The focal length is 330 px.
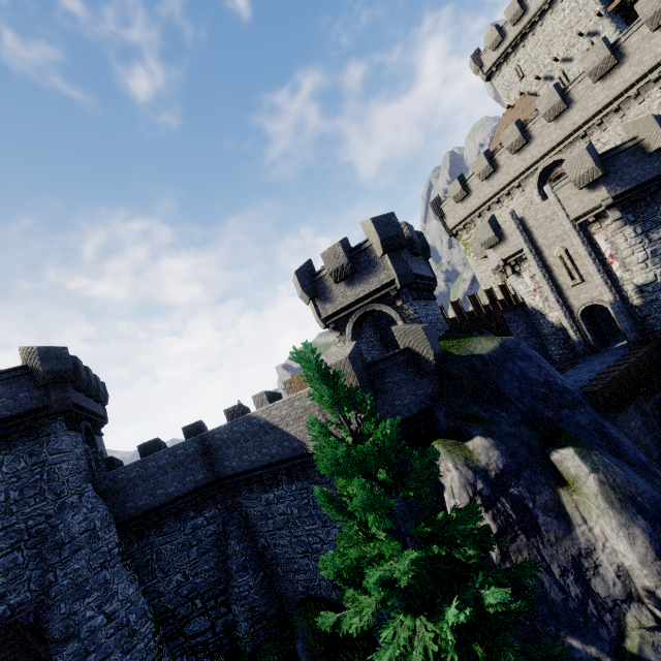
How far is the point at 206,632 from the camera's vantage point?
16.8 meters

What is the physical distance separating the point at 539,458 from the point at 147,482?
1827cm

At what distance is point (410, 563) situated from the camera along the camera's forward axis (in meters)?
6.47

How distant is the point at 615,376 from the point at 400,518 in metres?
12.3

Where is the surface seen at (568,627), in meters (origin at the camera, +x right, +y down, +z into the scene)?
(6.39, 7.97, 8.87)

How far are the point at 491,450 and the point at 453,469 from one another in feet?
4.75

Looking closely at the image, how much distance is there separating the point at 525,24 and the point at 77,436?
51.7 m

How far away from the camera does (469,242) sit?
1145 inches

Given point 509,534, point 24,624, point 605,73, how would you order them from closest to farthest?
point 509,534
point 24,624
point 605,73

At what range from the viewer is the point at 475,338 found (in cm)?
1559

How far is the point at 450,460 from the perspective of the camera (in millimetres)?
11539

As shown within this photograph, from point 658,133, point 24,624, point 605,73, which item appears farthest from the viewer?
point 605,73

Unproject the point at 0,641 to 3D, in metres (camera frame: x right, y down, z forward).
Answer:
(-12.54, 11.83, 12.55)

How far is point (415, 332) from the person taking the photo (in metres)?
13.5

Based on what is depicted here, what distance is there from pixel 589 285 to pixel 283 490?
73.5 feet

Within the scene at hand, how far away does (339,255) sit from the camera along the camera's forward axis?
17203 mm

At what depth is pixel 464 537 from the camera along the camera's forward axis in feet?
23.4

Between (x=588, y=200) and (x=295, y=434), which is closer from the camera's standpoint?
(x=295, y=434)

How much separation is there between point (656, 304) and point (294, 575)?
2463 cm

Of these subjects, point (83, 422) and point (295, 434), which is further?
point (83, 422)

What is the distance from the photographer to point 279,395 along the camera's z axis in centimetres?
2247

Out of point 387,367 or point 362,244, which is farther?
point 362,244

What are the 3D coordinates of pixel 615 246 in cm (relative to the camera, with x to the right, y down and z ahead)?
(1699, -503, 1973)
